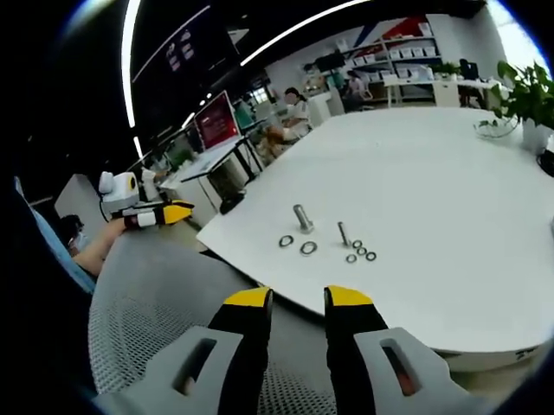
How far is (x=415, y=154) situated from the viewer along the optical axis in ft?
1.49

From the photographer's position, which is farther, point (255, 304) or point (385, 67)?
point (385, 67)

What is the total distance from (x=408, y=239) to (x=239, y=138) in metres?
0.75

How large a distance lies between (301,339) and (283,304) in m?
0.08

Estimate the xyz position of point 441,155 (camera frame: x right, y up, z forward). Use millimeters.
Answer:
(455, 159, 394)

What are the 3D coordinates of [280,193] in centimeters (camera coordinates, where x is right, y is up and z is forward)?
(-3.0, 4.8, 59.8)

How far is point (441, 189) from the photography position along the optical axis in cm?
31.3

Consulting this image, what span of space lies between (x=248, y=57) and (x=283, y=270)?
5.09 m

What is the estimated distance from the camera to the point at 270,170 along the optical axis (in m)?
0.81

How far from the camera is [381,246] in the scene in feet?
0.96

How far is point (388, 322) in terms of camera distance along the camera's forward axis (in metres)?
0.19

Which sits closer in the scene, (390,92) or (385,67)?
(390,92)

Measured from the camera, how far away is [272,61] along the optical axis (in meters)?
3.77

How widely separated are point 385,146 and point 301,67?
461.9cm

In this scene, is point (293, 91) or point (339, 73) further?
point (339, 73)

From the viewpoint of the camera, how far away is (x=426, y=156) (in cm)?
42.2

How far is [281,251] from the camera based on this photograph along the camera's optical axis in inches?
15.45

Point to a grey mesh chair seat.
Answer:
(164, 303)
